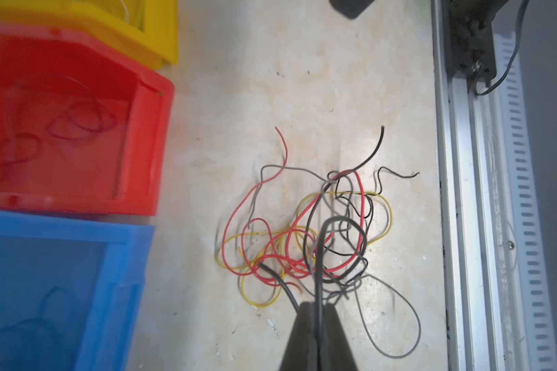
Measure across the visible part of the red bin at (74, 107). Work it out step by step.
Physical size ≈ 11.4 cm
Opposite edges: (63, 211), (76, 31)
Size in pixels = √((76 − 63)² + (211 − 31)²) = 180 px
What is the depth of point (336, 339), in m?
0.069
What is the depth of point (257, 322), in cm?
21.6
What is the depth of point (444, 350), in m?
0.242
